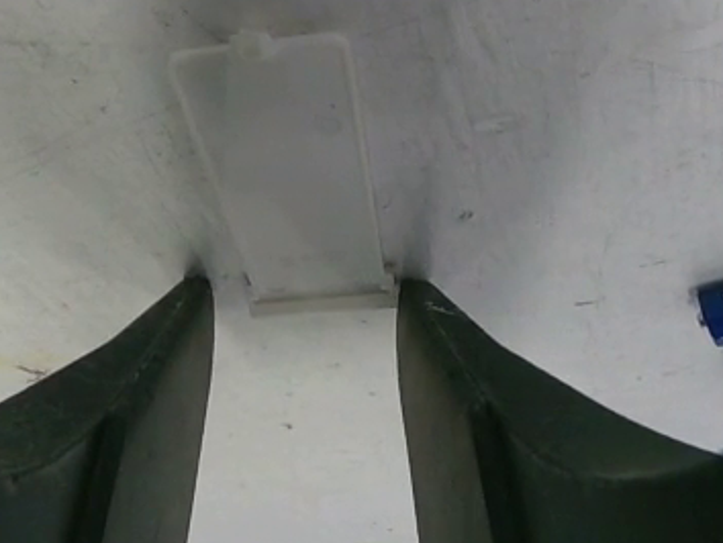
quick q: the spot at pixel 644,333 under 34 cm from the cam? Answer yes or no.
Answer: Yes.
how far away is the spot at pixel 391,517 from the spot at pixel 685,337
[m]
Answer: 0.124 m.
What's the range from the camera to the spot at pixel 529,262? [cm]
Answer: 14.3 cm.
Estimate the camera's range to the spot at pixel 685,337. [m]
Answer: 0.167 m.
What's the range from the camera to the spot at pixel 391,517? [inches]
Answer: 10.2 in.
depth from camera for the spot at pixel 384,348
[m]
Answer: 0.167 m.
